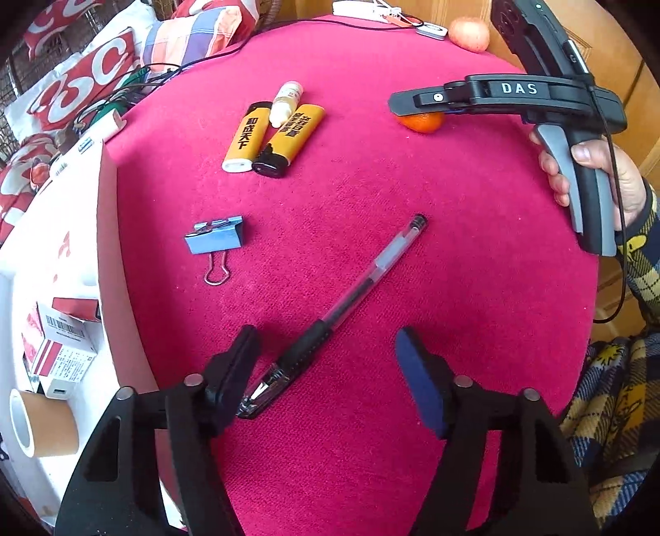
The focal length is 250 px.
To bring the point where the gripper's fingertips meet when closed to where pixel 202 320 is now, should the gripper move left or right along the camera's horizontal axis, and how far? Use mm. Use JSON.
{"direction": "left", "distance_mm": 67}

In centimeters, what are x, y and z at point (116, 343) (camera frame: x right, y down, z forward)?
(-9.8, 3.4, 8.5)

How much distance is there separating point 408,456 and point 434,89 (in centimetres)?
21.6

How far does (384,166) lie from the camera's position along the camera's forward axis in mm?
163

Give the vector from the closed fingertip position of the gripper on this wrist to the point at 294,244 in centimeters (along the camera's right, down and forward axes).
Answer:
(-1.8, -4.9, 1.1)

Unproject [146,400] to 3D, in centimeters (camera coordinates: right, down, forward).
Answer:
(-6.1, 4.4, 6.2)

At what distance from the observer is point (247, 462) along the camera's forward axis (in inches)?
3.77

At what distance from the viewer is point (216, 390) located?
69 mm

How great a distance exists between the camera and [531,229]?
0.144 m

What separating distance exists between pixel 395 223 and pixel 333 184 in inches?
1.86

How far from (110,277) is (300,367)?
0.118 metres

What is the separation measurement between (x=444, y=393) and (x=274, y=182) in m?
0.152

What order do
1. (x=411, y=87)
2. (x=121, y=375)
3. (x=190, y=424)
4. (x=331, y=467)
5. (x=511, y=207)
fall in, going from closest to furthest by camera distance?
(x=190, y=424), (x=121, y=375), (x=331, y=467), (x=511, y=207), (x=411, y=87)

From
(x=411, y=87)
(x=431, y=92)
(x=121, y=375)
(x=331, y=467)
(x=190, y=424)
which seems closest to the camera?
(x=190, y=424)

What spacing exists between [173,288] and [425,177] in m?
0.179

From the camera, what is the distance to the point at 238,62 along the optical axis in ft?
0.848

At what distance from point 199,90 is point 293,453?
369 millimetres

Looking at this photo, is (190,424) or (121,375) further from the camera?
(121,375)

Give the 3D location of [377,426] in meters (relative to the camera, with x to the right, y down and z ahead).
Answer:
(0.025, 0.075, 0.104)

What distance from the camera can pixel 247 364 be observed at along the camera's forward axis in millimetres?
93

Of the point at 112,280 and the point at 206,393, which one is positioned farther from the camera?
the point at 112,280

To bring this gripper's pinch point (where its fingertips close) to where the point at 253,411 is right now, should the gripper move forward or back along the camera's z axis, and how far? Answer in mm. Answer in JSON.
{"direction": "back", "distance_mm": 26}

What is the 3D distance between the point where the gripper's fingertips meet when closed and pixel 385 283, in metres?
0.042

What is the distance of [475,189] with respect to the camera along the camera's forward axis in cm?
15.7

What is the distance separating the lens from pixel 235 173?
0.164 metres

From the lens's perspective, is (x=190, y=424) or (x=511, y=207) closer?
(x=190, y=424)

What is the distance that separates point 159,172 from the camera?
6.71 inches
